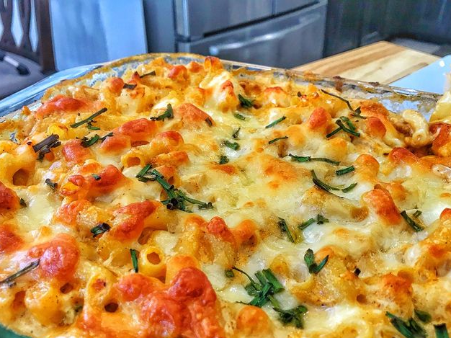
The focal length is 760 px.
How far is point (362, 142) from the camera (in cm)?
171.2
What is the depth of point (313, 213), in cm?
150.3
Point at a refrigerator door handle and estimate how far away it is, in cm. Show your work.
Location: (261, 38)
Endpoints: (210, 52), (319, 16)
Size in the image = √((319 − 210)² + (52 − 16)²) = 115 px
Physical size ≈ 58.0 cm
Distance from the camera = focal length × physical size ÷ size in the image = 760 × 58.0 ÷ 115 = 383.3 cm
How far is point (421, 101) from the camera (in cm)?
193.1
